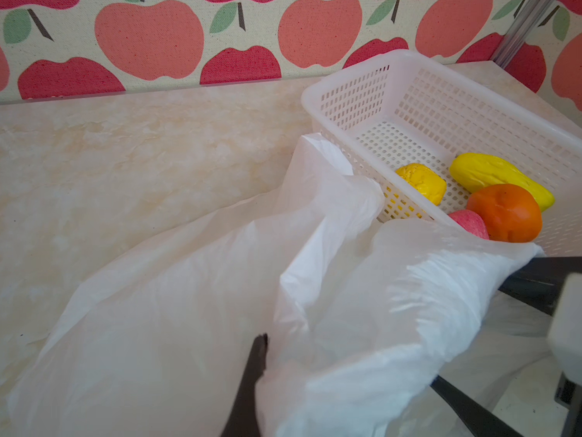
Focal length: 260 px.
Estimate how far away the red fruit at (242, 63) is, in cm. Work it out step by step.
Real size ≈ 16.3 cm
Endpoints: (203, 67), (277, 61)
Apparent size = √((277 - 203)² + (67 - 61)²) = 74 px
Distance = focal length · real size / apparent size = 260 · 16.3 / 74 = 57.3 cm
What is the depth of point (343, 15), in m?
0.55
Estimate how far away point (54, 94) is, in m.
0.52
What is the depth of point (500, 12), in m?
0.63
